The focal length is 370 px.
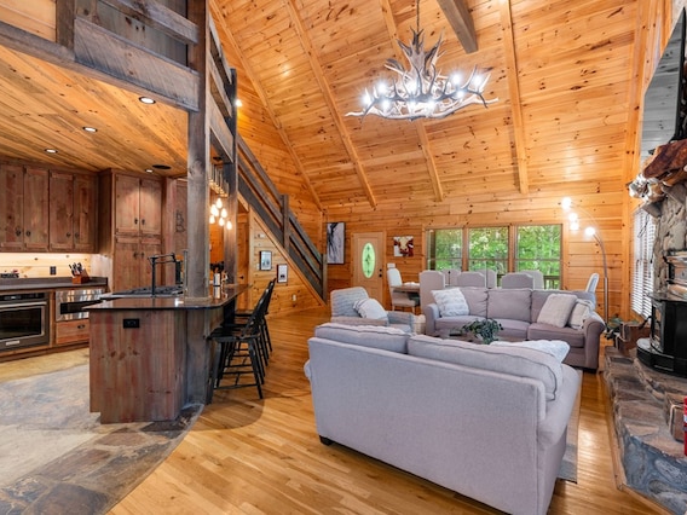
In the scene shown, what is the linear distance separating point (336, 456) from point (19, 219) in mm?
5191

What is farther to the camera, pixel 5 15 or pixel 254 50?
pixel 254 50

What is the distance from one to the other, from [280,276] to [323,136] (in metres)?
3.17

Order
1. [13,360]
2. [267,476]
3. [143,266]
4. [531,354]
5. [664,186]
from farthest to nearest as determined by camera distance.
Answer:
1. [143,266]
2. [13,360]
3. [664,186]
4. [267,476]
5. [531,354]

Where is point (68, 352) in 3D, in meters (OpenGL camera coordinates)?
(-3.77, -1.30, -5.03)

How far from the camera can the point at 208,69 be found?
10.9 feet

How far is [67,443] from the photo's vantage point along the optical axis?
103 inches

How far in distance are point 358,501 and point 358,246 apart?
789 centimetres

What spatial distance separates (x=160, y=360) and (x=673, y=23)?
5.72m

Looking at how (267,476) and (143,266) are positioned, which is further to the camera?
(143,266)

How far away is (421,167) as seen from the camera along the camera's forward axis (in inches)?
310

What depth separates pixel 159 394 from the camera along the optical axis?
2.94 meters

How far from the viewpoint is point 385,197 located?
9171 mm

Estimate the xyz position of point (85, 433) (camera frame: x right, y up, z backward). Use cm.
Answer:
(-193, -131, -274)

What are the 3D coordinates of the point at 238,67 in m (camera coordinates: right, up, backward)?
(-2.12, 3.85, -7.47)

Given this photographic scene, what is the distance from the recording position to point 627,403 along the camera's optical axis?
2.67 meters

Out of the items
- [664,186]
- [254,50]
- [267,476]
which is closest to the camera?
[267,476]

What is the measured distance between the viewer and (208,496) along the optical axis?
6.73ft

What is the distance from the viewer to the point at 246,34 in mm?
6831

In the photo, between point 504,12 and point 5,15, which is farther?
point 504,12

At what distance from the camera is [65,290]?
4976 millimetres

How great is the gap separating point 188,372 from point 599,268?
7.11 meters

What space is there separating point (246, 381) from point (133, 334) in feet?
4.59
